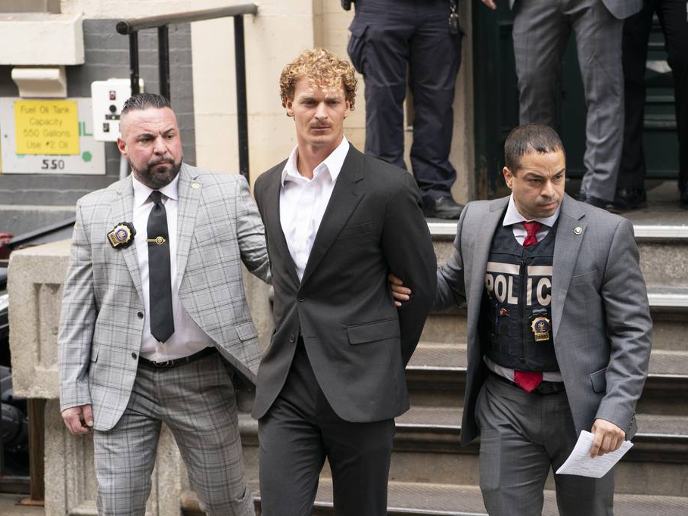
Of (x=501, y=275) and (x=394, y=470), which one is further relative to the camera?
(x=394, y=470)

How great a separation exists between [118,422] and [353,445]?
3.77 ft

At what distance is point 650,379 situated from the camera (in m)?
10.3

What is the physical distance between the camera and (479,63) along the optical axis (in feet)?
47.3

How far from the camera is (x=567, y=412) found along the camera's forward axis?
7.36 m

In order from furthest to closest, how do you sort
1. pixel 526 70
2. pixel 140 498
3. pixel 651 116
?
pixel 651 116, pixel 526 70, pixel 140 498

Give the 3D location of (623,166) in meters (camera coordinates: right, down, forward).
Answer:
(1.57, -0.51, 13.20)

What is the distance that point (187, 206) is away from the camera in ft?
27.4

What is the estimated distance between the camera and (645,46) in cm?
1306

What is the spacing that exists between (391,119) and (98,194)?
13.2 feet

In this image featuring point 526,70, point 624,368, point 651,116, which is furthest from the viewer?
point 651,116

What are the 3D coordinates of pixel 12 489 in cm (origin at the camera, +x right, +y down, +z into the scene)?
(-170, 118, 1201)

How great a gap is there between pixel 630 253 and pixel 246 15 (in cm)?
640

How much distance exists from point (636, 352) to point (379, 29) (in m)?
5.18

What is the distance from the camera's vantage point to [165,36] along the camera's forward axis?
11514 mm

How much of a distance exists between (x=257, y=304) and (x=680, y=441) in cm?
244

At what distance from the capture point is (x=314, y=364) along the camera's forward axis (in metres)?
7.39

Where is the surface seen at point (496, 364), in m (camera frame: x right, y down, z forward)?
(0.49, 0.34, 7.60)

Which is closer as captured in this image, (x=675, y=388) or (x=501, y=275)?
(x=501, y=275)

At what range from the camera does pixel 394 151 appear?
12.4 meters

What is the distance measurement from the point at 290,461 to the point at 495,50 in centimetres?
733

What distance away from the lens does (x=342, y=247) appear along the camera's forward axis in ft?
24.0

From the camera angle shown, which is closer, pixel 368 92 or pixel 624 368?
pixel 624 368
